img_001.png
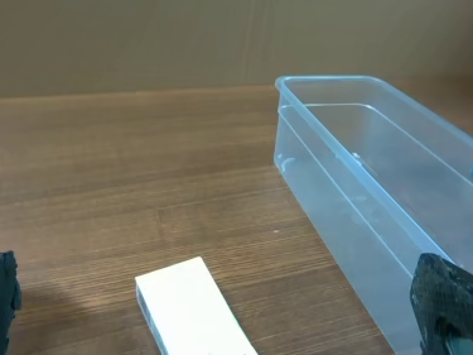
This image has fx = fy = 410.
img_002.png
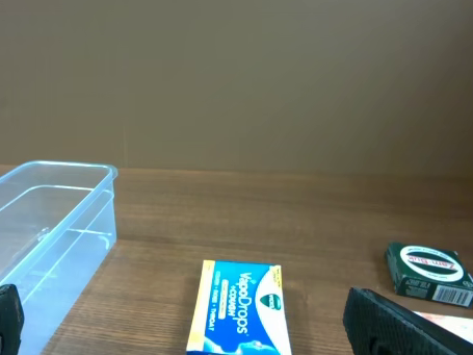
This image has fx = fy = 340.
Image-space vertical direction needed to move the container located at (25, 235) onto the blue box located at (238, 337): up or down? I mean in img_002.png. Down
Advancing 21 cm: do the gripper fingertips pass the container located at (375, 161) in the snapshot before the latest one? No
